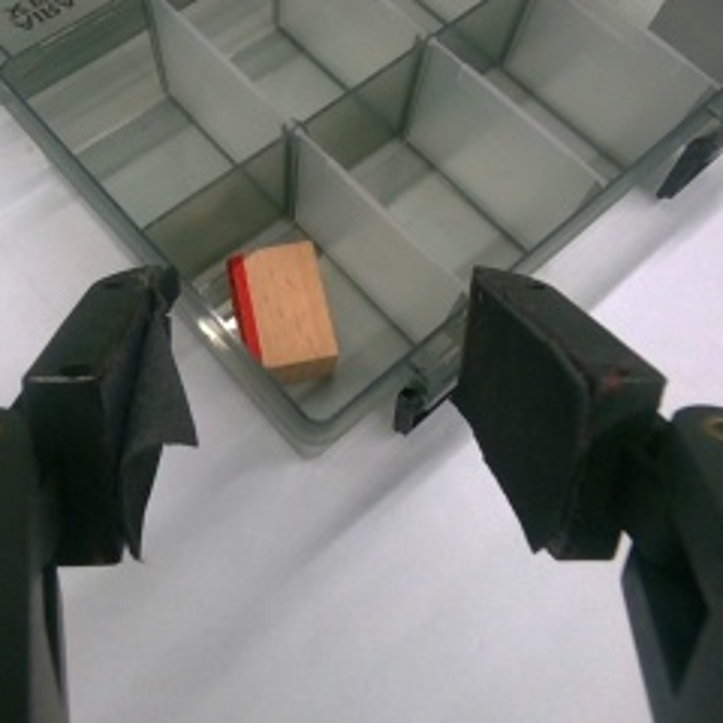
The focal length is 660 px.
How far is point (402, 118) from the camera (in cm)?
20.5
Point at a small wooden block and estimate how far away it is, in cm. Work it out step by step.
Position in the image: (290, 305)
Edges: (268, 249), (298, 381)
Apparent span = sqrt((298 - 268)^2 + (381 - 249)^2) = 135 px
True span ≈ 3.7 cm
Depth = focal length * true span / apparent span = 660 * 3.7 / 135 = 18.1 cm
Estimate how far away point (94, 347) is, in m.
0.083
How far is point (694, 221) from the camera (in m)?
0.211
